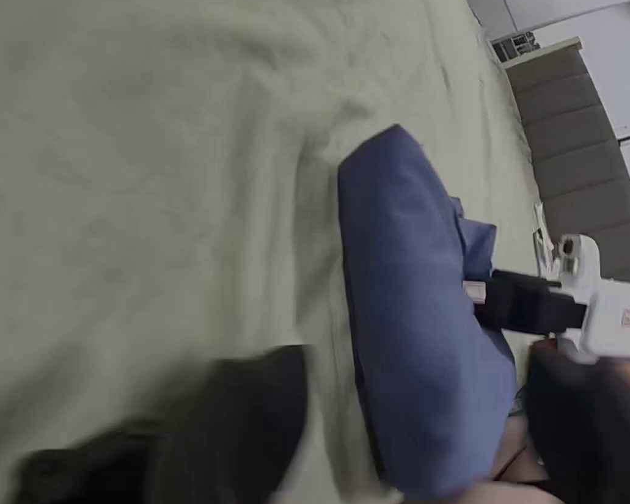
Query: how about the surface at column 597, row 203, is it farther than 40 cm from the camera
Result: Yes
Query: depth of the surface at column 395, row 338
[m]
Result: 0.155 m
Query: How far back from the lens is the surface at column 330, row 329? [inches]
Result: 6.5 in
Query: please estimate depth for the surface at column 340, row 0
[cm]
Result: 23.1 cm
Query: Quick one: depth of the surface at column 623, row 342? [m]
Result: 0.217 m
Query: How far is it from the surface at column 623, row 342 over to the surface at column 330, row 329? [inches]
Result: 10.5 in
